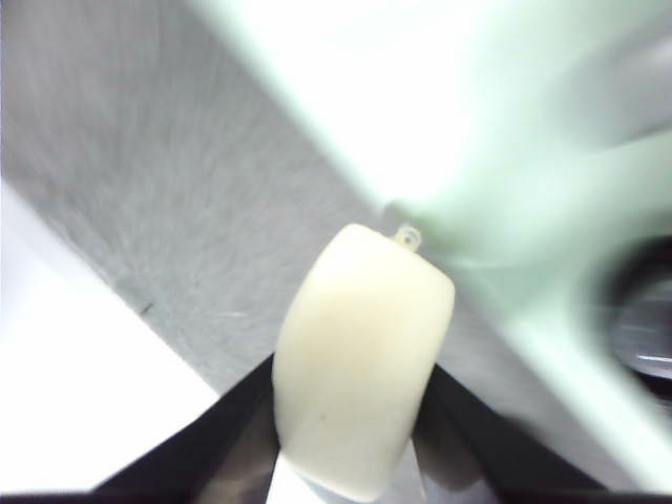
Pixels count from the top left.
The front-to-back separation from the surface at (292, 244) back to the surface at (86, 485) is 0.055 m.
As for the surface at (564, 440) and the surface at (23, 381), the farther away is the surface at (23, 381).
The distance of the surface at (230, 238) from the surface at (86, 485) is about 0.180 m.
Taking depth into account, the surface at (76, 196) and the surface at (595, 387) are 0.260 m apart.
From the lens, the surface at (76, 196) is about 0.237 m away.
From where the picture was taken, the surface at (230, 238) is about 0.228 m away.
